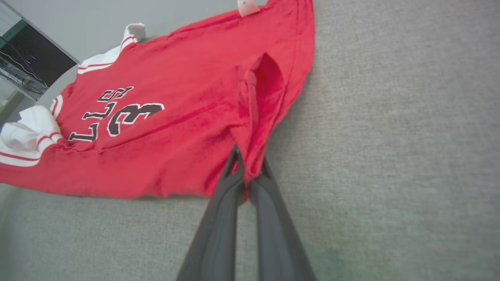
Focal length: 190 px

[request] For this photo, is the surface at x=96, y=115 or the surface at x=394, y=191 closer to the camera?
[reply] The surface at x=394, y=191
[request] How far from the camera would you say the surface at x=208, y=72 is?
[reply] 19.7 cm
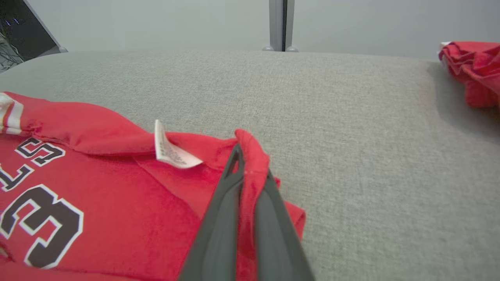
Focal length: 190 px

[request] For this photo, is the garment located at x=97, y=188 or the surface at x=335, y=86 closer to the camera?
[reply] The garment located at x=97, y=188
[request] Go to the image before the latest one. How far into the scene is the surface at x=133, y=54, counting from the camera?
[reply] 29.0 cm
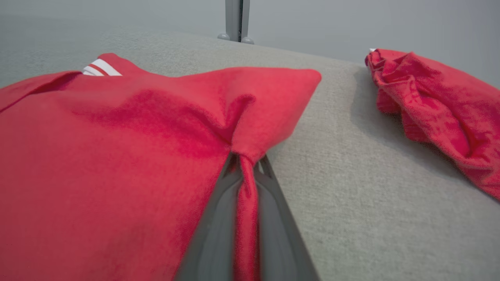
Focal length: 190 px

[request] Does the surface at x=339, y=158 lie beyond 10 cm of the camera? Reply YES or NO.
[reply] YES
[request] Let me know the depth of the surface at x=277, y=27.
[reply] 50.8 cm
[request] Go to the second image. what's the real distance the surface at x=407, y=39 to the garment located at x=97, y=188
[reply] 65.9 cm
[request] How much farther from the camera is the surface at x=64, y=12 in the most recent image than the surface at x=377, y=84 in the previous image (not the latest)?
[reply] 39.4 cm
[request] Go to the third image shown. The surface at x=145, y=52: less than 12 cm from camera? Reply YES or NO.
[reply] NO
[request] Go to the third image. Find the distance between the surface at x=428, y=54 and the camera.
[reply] 46.3 cm
